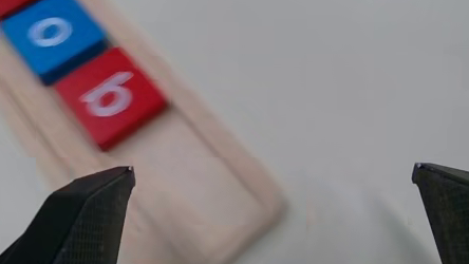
How wide is the block at 54,34, for grasping purposes? Round it. Reply in plain English.
It's about 3 cm across.
